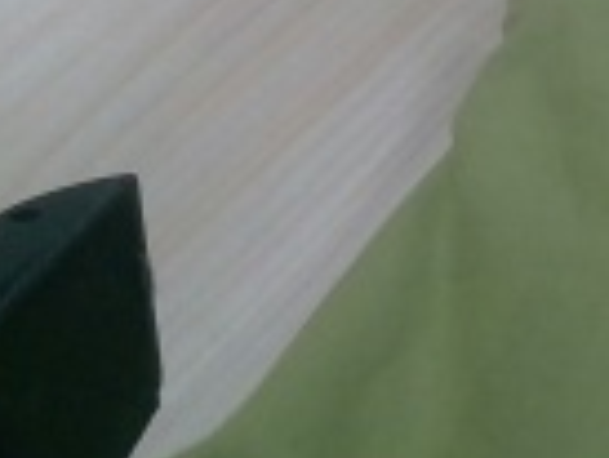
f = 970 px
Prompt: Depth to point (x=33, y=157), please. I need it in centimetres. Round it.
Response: Around 28 cm.

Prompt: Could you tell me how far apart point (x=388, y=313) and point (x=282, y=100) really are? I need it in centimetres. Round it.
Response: Around 10 cm.

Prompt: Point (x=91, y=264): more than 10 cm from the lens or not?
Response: No.

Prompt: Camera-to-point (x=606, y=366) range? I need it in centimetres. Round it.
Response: Around 18 cm.

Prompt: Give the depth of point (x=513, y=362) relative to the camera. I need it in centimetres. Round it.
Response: Around 19 cm.

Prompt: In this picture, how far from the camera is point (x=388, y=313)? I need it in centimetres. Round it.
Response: Around 21 cm.

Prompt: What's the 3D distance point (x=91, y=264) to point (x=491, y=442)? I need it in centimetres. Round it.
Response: Around 12 cm.

